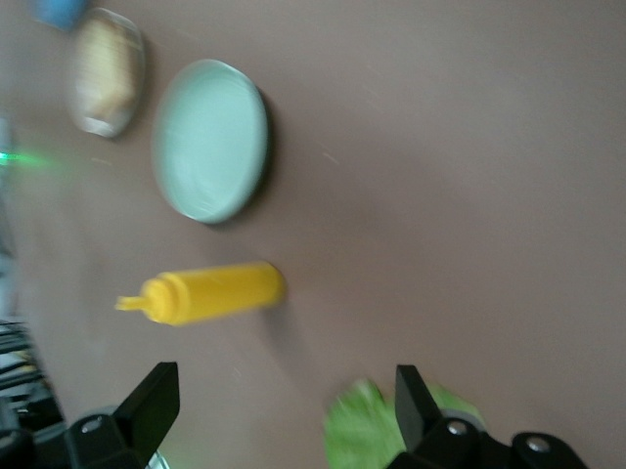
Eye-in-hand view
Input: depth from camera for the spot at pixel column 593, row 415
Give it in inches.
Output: The depth is 10.9in.
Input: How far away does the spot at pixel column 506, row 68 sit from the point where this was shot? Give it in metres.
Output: Approximately 0.303m.
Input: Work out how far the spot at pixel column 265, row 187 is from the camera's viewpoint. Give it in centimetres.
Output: It's about 45.0cm away.
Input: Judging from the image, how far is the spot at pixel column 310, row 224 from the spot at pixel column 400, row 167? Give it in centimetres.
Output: approx 11.6cm
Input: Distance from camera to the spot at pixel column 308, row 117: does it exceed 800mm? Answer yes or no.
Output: No
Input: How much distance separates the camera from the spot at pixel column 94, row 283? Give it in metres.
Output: Estimated at 0.689m.
